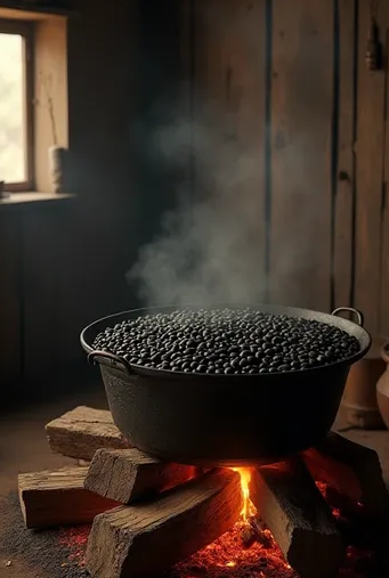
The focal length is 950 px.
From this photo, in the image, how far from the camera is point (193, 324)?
344 centimetres

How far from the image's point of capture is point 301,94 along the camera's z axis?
4.93 m

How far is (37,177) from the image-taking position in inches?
206

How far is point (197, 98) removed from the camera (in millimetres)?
5356

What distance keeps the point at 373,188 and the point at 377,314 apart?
631 mm

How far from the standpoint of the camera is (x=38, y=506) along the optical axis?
3.32 metres

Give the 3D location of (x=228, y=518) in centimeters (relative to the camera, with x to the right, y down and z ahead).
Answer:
(11, 77, 319)

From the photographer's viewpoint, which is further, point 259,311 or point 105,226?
point 105,226

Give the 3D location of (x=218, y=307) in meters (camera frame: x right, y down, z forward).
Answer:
(0.10, 0.07, 3.82)

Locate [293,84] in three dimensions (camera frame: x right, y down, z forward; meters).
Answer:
(0.52, -1.07, 4.95)

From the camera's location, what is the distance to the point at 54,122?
5.14 meters

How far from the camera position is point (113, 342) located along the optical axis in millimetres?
3261

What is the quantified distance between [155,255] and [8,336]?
1095mm

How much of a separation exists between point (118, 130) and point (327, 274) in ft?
4.93

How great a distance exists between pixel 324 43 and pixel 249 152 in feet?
2.37

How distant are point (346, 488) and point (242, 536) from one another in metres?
0.46

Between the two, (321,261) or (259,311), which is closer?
(259,311)

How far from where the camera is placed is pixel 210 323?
11.4 feet

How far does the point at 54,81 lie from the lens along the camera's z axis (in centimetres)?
509

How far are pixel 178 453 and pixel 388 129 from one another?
2.28 meters

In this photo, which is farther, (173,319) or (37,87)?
(37,87)
